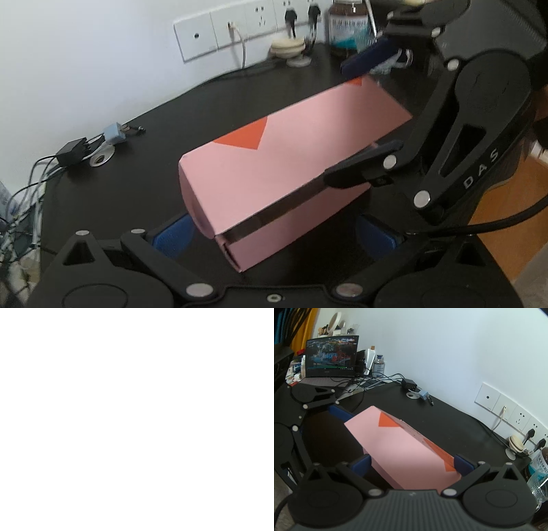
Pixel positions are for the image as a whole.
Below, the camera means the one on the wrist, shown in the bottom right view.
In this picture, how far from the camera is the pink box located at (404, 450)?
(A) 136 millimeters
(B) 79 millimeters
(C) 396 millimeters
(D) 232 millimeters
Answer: A
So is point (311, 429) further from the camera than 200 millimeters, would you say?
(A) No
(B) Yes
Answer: B
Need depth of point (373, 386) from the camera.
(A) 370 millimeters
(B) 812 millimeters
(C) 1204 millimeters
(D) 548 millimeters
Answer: D
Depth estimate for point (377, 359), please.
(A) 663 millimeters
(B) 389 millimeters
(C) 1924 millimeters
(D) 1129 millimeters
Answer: A
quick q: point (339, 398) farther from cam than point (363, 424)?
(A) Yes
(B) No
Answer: A
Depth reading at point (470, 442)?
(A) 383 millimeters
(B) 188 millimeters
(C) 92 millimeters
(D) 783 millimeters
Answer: A
